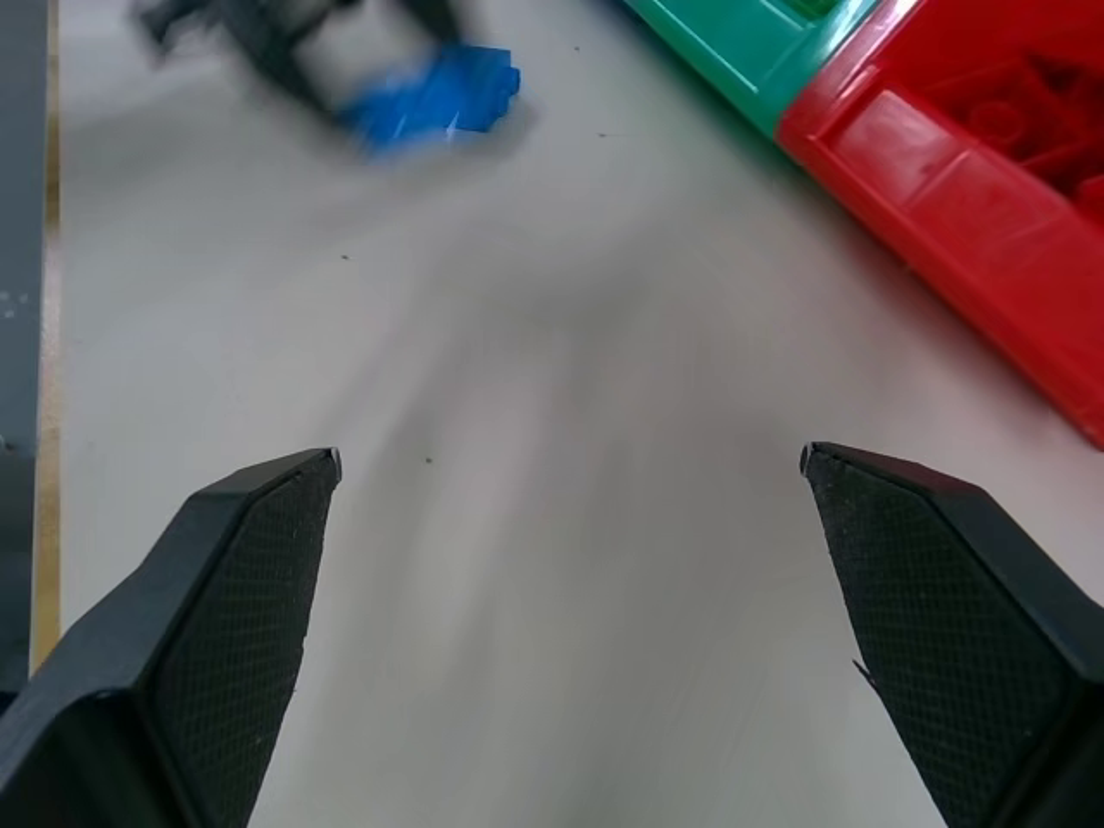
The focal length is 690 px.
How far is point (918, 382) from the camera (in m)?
0.171
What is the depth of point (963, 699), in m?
0.066
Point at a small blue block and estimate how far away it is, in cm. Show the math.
Pixel: (466, 90)
Edge pixels: (341, 114), (519, 79)
Size in pixels = sqrt((519 - 341)^2 + (114 - 79)^2) = 181 px
Real size: about 6.5 cm
Depth = focal length * real size / size in pixels = 690 * 6.5 / 181 = 24.8 cm
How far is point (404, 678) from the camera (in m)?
0.133
